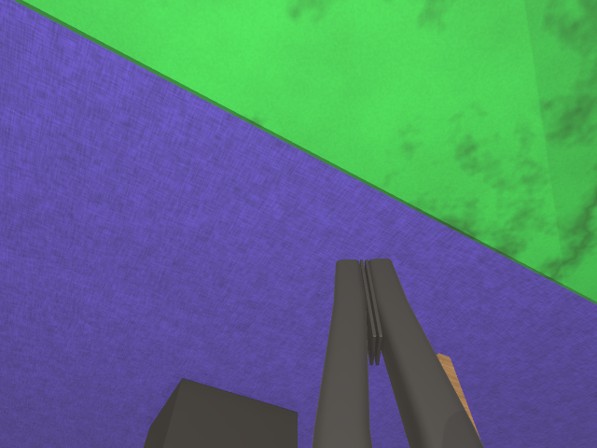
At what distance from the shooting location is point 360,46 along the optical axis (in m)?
0.107

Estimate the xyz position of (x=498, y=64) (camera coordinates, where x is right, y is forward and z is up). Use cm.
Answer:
(5.8, 10.9, 4.6)

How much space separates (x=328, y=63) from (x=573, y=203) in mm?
102

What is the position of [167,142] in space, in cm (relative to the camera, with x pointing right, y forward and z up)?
(-37.7, 108.7, 23.5)

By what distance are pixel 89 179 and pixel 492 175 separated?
4.118ft

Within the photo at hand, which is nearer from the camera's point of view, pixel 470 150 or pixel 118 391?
pixel 470 150

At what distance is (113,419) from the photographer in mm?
1999

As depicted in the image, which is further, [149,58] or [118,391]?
[118,391]

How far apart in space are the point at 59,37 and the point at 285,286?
1.006 meters

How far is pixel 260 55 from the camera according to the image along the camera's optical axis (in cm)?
10.8

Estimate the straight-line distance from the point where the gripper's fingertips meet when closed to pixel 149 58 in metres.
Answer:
0.104

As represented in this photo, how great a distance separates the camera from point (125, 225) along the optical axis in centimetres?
125.9

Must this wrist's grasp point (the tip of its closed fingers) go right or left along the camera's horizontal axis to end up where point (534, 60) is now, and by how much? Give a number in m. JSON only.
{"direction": "right", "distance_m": 0.043}

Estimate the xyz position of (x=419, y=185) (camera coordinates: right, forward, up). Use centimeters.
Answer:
(4.2, 13.3, 1.4)

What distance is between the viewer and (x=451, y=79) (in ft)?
0.367

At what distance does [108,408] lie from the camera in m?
1.934

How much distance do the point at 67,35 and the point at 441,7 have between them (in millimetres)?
1098

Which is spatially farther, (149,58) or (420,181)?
(420,181)

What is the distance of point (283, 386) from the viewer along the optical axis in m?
1.814

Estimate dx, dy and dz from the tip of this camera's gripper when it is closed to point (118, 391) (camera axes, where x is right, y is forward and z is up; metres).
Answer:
(-0.901, 1.694, -0.797)

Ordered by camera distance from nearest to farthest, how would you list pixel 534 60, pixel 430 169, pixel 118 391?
pixel 534 60
pixel 430 169
pixel 118 391

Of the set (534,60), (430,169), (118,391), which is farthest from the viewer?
(118,391)

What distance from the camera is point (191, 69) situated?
0.110 m

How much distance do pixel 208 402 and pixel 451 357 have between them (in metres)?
1.120

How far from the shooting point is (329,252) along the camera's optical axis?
4.346 ft

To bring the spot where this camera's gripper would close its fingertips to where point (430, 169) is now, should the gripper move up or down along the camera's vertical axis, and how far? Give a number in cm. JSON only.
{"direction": "up", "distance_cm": 3.8}

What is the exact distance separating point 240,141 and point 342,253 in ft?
1.733
